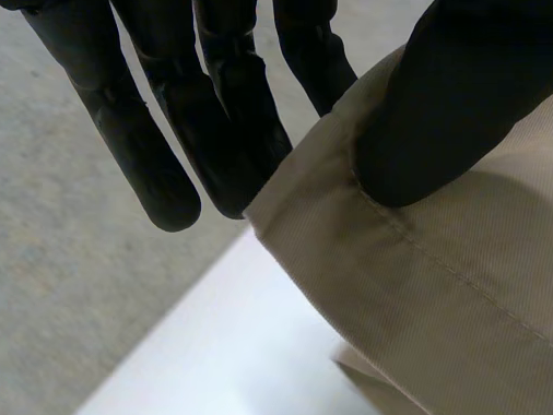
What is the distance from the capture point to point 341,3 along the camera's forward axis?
26.68 inches

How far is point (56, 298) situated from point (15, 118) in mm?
217

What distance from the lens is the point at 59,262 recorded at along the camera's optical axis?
52.3cm

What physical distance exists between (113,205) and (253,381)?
0.324 metres

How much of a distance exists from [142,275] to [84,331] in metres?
0.096

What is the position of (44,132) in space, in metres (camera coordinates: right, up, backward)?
(-0.273, 0.088, -0.514)

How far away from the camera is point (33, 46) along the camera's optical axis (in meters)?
0.507

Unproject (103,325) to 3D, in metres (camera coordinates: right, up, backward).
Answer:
(-0.220, -0.151, -0.545)

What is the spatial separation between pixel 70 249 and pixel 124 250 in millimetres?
62

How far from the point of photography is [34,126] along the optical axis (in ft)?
1.671

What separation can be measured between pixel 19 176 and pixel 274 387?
397 millimetres

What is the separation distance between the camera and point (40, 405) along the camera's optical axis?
0.517 metres

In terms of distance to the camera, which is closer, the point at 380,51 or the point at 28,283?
the point at 28,283

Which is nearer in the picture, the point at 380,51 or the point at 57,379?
the point at 57,379

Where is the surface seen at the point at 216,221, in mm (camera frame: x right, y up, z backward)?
(-83, -20, -604)

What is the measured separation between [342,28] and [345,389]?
0.584 m

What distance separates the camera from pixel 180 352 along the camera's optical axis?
17.76 inches

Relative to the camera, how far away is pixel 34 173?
0.510m

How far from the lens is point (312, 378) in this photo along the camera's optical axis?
0.276 metres

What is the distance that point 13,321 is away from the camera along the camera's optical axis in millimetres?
504
